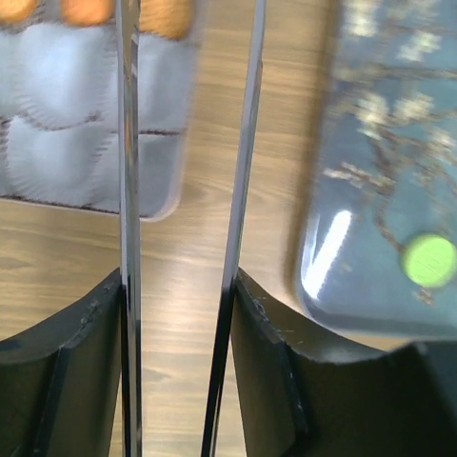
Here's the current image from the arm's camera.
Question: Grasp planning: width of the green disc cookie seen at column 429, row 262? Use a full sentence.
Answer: Width-wise, the green disc cookie seen at column 429, row 262 comes in at 4.5 centimeters.

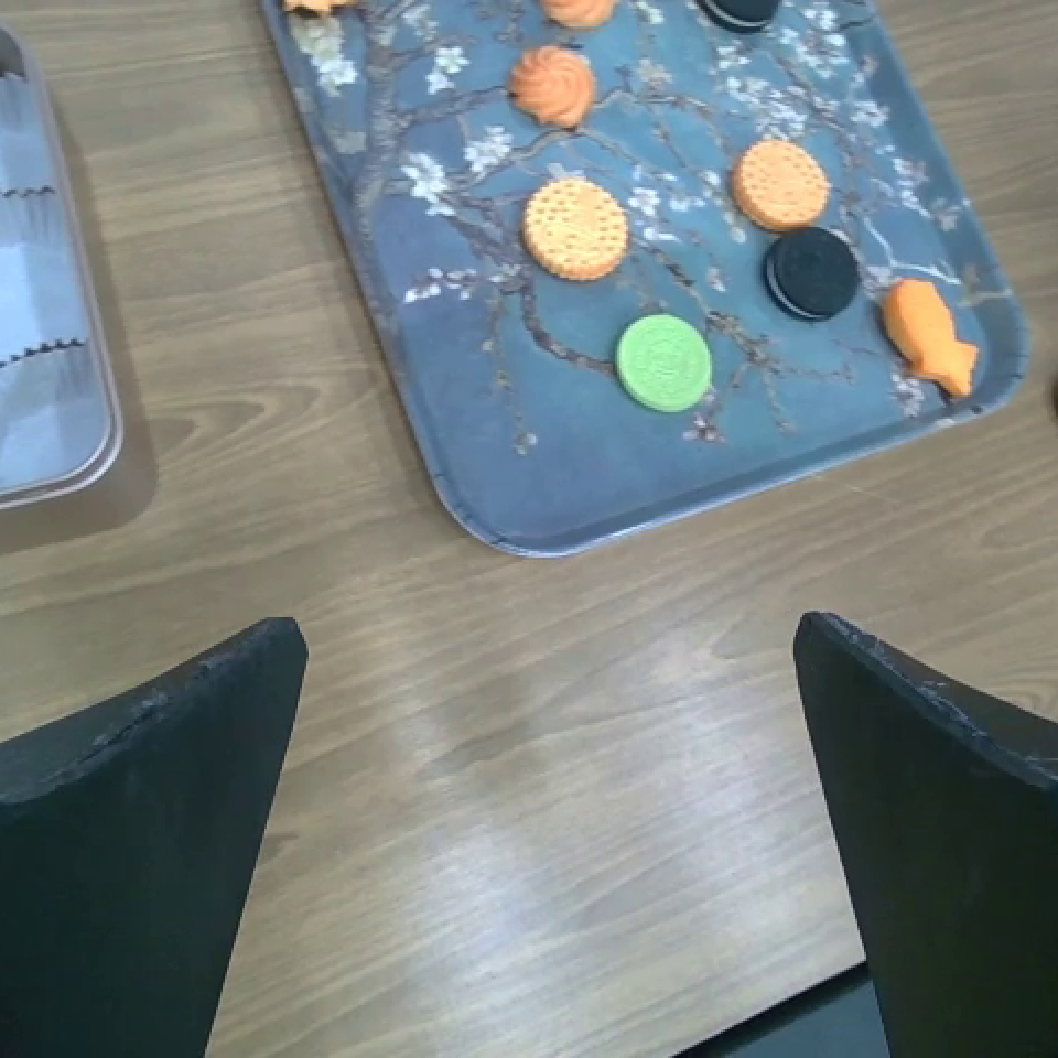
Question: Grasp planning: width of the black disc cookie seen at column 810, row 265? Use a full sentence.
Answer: Width-wise, the black disc cookie seen at column 810, row 265 comes in at 4.6 centimeters.

